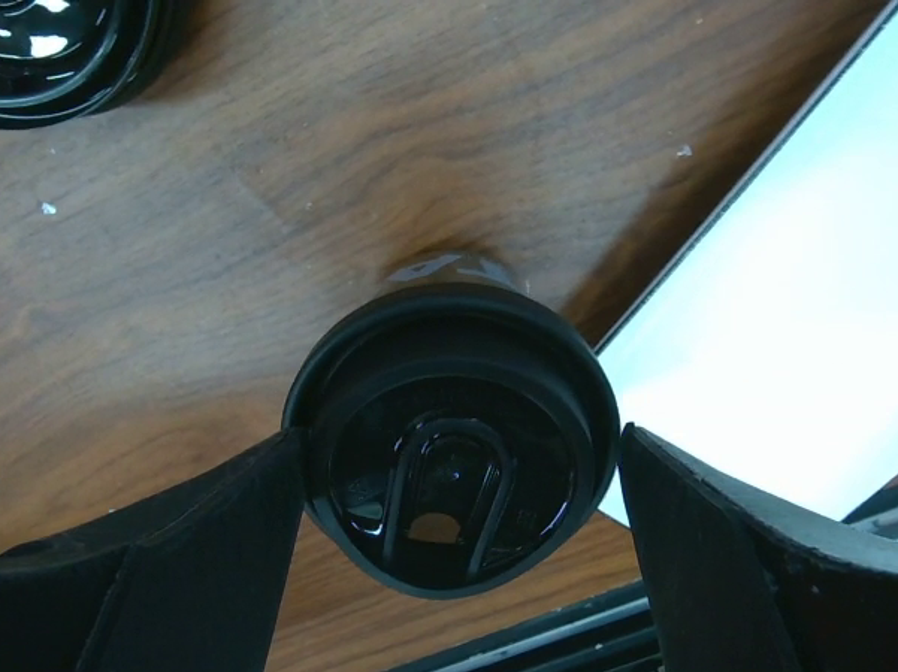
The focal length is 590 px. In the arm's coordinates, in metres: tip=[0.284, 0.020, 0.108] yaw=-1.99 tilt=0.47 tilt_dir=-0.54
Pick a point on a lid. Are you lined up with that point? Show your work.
Lid: at (456, 448)
Where the gripper would land: (462, 438)
Gap right in the picture ~ -0.002 m
Gap up in the picture ~ 0.001 m
Picture right, in the arm's axes = (cos(yaw), sin(yaw)) = (cos(-1.99), sin(-1.99)) = (-0.407, -0.913)
Picture up, in the arm's axes = (-sin(yaw), cos(yaw)) = (0.913, -0.407)
Move = gap right * picture right + gap up * picture up = -0.002 * (-0.407, -0.913) + 0.001 * (0.913, -0.407) = (0.002, 0.001) m
Goal = tip + move = (0.284, 0.020) + (0.002, 0.001) = (0.286, 0.021) m
Length of the move = sqrt(0.002**2 + 0.001**2) = 0.002 m
Lined up (within 0.02 m)? 0.002 < 0.02, so yes
